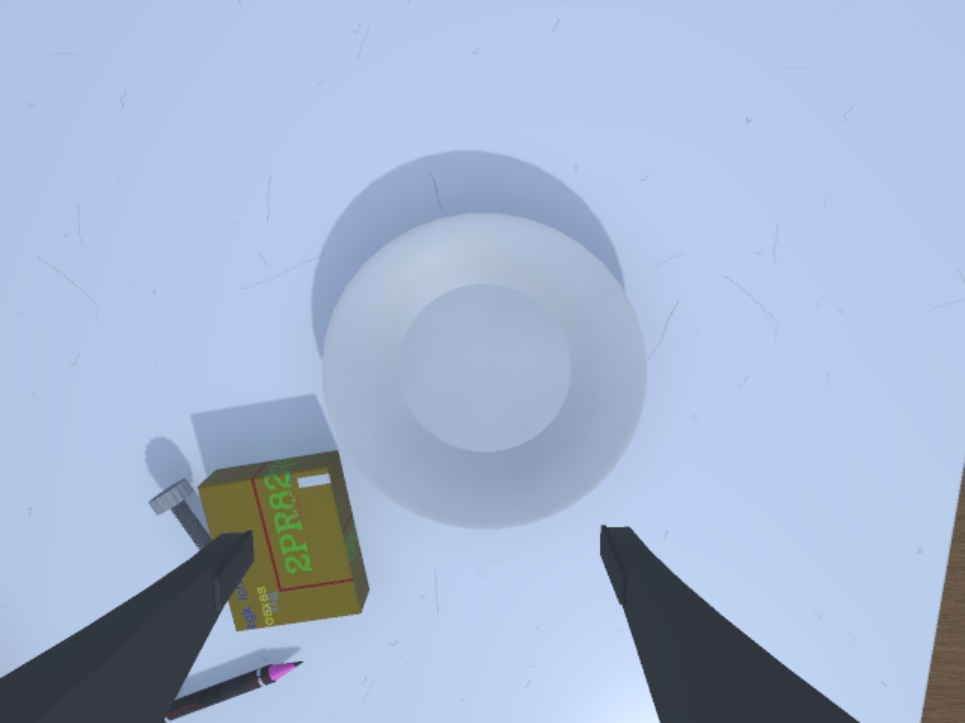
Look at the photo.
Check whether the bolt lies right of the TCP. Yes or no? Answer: no
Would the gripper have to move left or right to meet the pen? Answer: left
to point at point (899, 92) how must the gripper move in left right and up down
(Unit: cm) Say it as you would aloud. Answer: right nineteen centimetres; up twelve centimetres
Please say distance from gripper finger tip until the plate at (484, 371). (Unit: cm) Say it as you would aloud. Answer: nineteen centimetres
